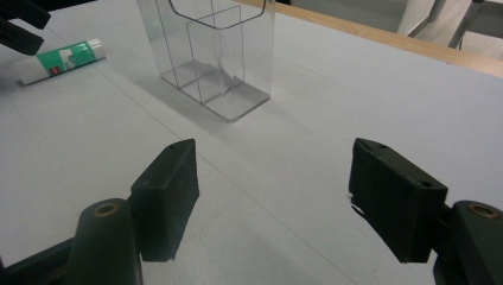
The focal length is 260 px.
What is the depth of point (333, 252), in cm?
15.5
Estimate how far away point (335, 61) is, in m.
0.32
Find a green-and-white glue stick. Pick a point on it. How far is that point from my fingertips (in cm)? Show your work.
Where the fingertips would meet: at (271, 157), depth ≈ 11.2 cm
Green-and-white glue stick: at (43, 67), depth ≈ 29.3 cm
Ahead = object depth - fingertip depth = 29.3 - 11.2 = 18.1 cm
Right of the fingertips ≈ -24.7 cm
Down from the fingertips ≈ -9.3 cm
Distance = √(ahead² + right² + down²) = √(18.1² + (-24.7)² + (-9.3)²) = 32.0 cm
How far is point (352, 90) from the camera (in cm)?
27.3
